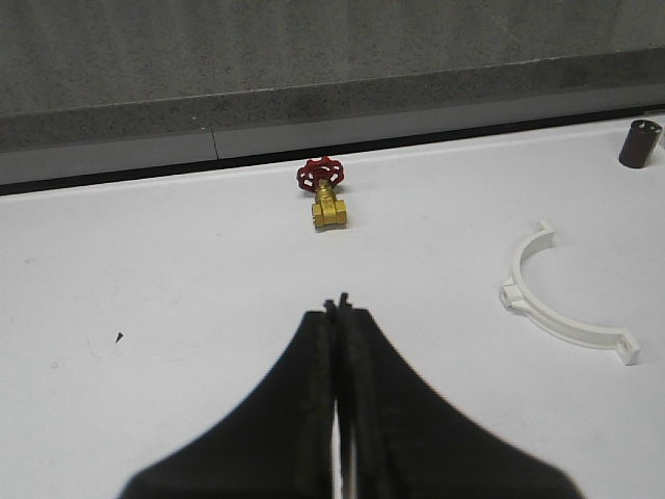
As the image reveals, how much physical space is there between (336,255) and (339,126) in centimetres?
18.5

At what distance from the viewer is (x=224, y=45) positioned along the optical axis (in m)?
0.641

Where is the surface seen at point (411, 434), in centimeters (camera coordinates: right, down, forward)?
(1.1, 2.8, 6.9)

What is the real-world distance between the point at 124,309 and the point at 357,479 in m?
0.423

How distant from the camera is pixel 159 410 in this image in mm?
379

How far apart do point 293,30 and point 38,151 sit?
340 mm

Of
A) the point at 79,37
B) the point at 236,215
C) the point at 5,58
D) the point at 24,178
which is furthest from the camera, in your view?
the point at 79,37

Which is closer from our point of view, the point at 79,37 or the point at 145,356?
the point at 145,356

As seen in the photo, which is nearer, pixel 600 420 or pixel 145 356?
pixel 600 420

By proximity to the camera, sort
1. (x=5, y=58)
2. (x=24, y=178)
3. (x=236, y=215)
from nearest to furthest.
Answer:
(x=236, y=215), (x=24, y=178), (x=5, y=58)

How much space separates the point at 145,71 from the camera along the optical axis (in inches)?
23.23

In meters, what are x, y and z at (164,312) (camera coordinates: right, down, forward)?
(-0.148, 0.075, 0.449)

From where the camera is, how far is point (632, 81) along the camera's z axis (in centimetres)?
61.9

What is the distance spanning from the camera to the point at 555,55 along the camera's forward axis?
58.3 centimetres

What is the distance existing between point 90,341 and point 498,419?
0.328 metres

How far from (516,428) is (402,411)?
1.064ft

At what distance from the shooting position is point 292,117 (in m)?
0.578

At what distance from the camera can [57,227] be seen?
1.776ft

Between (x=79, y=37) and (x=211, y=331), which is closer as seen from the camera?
(x=211, y=331)

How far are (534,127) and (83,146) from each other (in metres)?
0.539

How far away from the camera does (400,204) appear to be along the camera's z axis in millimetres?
547

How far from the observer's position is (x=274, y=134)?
23.63 inches

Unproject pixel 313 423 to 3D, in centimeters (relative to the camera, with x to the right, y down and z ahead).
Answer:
(-0.3, 2.8, 7.2)
